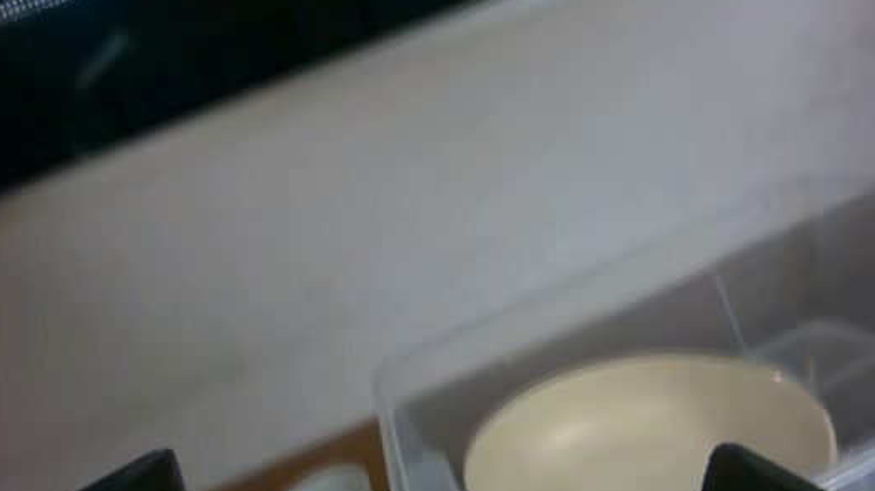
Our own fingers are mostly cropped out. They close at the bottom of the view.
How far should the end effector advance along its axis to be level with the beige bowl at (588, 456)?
about 8.7 in
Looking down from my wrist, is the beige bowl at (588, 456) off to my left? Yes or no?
no
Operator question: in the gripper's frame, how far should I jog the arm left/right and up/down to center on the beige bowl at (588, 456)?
right: 3.8 in, down: 8.2 in
